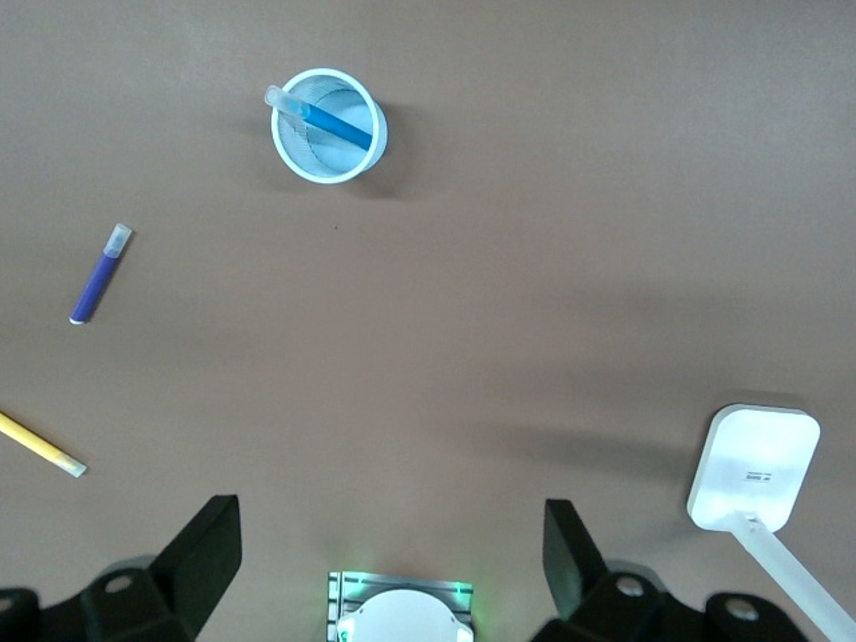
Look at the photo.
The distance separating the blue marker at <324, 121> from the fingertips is 37.4cm.
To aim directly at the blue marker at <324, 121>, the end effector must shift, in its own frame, up.
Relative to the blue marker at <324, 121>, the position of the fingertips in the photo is lower.
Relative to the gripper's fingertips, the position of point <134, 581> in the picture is lower.
